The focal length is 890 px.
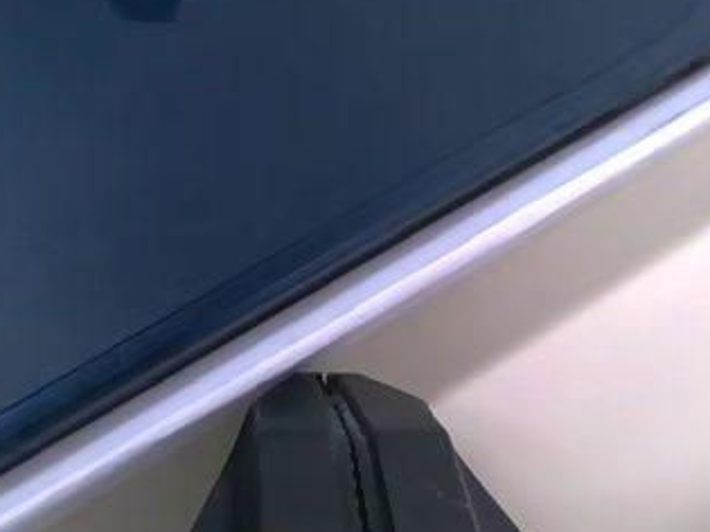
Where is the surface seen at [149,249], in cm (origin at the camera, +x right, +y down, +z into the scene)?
(-2.1, -0.2, 8.8)

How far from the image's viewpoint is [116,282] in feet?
0.28

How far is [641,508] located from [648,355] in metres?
0.02

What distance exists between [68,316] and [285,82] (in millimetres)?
34

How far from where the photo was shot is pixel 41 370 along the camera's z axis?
82 mm

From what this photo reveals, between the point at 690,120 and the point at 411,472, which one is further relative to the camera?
the point at 690,120

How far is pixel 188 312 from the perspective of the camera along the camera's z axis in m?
0.09

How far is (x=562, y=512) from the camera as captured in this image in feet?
0.36

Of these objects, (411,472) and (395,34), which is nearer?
(411,472)

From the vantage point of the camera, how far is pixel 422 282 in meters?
0.10

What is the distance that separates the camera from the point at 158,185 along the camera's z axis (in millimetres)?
91

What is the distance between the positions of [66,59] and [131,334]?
0.03 metres

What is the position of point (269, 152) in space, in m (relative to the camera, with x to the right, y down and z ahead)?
(-0.009, -0.012, 0.094)

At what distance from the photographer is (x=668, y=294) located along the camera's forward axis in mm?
123

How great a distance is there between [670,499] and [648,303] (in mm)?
26

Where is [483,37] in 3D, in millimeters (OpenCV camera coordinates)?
(14, -25, 104)

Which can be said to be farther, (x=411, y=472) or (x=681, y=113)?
(x=681, y=113)

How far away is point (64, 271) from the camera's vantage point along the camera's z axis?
3.37 inches

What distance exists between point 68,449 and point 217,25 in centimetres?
4.8

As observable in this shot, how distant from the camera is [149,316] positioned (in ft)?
0.28
